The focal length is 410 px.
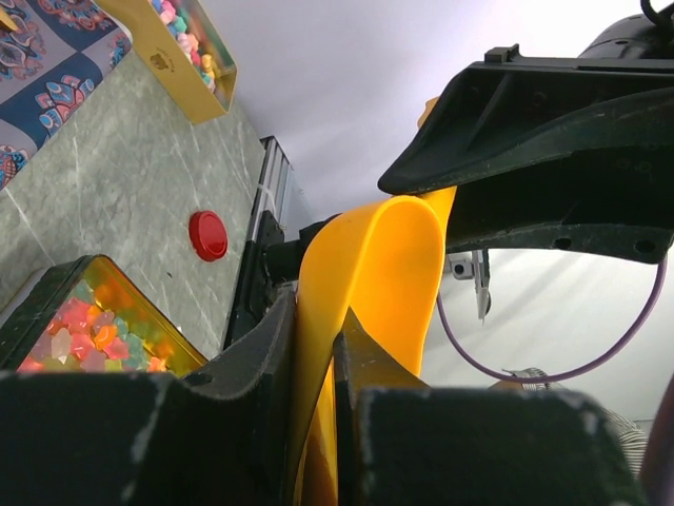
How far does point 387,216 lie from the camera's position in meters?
0.158

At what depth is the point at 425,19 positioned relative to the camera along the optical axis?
64.0 cm

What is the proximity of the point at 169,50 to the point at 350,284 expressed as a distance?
1.518 feet

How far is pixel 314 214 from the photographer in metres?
0.961

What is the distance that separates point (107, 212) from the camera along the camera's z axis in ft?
1.236

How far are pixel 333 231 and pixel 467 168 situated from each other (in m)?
0.064

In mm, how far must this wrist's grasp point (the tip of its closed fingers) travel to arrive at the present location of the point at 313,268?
19

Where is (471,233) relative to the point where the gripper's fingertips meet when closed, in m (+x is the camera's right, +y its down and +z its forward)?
(0.067, -0.028, 0.036)

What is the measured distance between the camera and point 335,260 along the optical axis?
13.0cm

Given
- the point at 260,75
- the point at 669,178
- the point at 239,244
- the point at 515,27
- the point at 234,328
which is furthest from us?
the point at 260,75

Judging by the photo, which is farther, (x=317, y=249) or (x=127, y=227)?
(x=127, y=227)

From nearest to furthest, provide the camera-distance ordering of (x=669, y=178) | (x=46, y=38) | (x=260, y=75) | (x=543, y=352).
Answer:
(x=669, y=178), (x=46, y=38), (x=260, y=75), (x=543, y=352)

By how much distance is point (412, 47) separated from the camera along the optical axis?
0.675 meters

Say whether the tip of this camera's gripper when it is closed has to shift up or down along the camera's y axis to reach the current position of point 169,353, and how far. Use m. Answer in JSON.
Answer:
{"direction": "down", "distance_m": 0.076}

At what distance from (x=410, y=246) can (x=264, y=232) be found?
51.5 centimetres

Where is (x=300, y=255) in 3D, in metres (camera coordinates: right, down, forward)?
(-0.052, 0.000, 0.616)

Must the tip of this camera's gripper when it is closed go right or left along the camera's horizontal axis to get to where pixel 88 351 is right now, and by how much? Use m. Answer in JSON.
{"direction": "left", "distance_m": 0.185}

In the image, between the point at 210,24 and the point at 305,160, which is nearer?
the point at 210,24

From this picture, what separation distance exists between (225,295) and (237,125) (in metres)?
0.299

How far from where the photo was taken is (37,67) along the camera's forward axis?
32.8cm

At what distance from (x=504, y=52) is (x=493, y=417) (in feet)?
0.671

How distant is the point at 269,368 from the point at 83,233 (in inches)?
13.17

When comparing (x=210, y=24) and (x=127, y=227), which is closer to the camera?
(x=127, y=227)

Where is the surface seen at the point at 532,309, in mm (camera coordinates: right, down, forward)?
(599, 163, 1248)

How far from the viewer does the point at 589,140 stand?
0.517 feet

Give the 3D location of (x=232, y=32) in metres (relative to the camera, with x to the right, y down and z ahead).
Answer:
(-0.166, -0.360, 0.658)

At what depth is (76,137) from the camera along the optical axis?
35.9 cm
